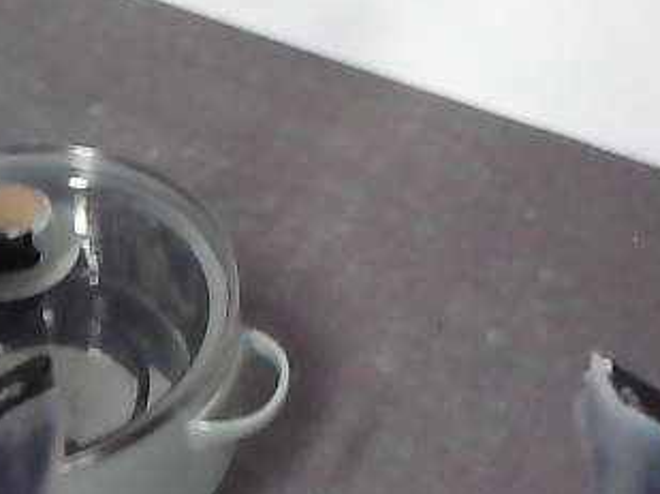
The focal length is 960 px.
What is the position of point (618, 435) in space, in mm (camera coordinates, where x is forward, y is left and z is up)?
(118, -35, -23)

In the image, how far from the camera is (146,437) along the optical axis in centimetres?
46.7

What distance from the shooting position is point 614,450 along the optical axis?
4.70 inches

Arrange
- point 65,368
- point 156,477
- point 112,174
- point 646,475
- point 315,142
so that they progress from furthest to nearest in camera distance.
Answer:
1. point 315,142
2. point 65,368
3. point 112,174
4. point 156,477
5. point 646,475

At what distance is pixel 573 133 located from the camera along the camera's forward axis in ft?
2.951

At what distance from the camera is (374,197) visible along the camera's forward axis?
0.811 metres

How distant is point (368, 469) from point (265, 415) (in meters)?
0.153

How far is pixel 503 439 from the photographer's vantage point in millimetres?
654

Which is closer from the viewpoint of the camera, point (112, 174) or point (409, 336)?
point (112, 174)

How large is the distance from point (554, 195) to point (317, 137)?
21.4 cm

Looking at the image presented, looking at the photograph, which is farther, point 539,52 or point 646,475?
point 539,52

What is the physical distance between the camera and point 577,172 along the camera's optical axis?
0.864 metres

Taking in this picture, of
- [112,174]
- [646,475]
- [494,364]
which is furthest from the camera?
[494,364]

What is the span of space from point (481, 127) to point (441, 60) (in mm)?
75

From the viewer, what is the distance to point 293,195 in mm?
801

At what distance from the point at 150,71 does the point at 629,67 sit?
17.11 inches

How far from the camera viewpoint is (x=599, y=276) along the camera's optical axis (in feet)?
2.530

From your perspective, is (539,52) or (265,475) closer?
(265,475)

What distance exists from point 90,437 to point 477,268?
0.328 meters

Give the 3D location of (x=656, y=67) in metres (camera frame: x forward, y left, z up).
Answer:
(0.824, -0.281, 0.155)

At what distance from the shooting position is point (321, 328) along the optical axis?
2.307 ft

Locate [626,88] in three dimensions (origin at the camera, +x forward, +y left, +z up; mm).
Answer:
(848, -262, 140)

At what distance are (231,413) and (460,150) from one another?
1.398 feet
